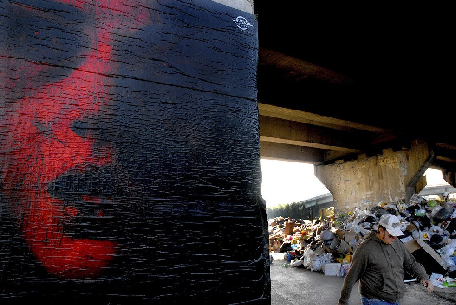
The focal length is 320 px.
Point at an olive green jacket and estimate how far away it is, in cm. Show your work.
Pixel: (381, 269)
Endpoints: (343, 280), (418, 262)
Apparent span = sqrt((418 - 343)^2 + (280 - 262)^2) = 77 px
Physical span ≈ 70.1 cm
Distance = focal length * physical span / apparent span = 320 * 70.1 / 77 = 291.3 cm
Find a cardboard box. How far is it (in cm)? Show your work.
Pixel: (426, 256)
Endpoints: (409, 240), (444, 274)
Apparent span = sqrt((444 - 409)^2 + (274 - 240)^2) = 49 px
Physical span ≈ 71.3 cm
Distance = focal length * physical span / apparent span = 320 * 71.3 / 49 = 465.6 cm
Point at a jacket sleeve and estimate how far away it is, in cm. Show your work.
Pixel: (353, 274)
Endpoints: (341, 303), (362, 251)
Apparent span = sqrt((362 - 341)^2 + (303 - 251)^2) = 56 px
Physical span ≈ 52.2 cm
Distance = focal length * physical span / apparent span = 320 * 52.2 / 56 = 298.3 cm
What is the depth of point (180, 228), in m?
1.408
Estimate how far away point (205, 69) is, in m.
1.545
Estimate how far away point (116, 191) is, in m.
1.371
